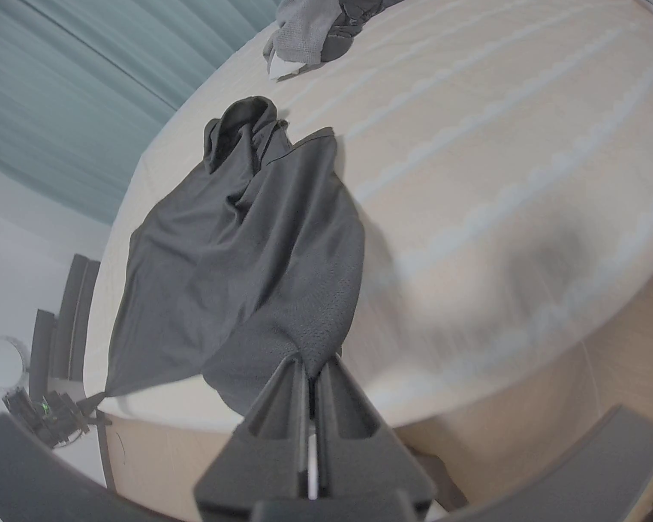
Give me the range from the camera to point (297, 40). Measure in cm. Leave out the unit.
24.6
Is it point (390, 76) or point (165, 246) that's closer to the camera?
point (390, 76)
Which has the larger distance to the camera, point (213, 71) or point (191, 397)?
point (213, 71)
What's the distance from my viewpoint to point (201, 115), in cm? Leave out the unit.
54.0
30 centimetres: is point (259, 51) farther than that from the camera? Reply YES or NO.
YES
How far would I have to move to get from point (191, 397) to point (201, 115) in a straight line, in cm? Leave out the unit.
73.7
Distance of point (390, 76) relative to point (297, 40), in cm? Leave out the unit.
17.9
